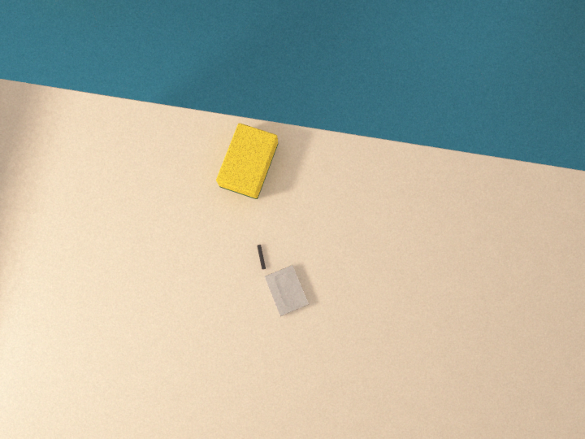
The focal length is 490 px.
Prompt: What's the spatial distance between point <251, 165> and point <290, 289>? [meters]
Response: 0.221

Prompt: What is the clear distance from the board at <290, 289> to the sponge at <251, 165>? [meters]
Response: 0.132

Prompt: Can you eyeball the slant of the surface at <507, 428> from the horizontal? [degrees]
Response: 0

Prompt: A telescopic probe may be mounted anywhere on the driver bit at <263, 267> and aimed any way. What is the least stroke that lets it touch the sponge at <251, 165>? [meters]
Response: 0.081

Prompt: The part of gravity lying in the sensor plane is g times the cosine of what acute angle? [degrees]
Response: 78

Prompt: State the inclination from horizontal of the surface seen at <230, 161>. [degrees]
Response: 0

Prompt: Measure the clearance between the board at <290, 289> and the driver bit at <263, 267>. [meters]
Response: 0.012

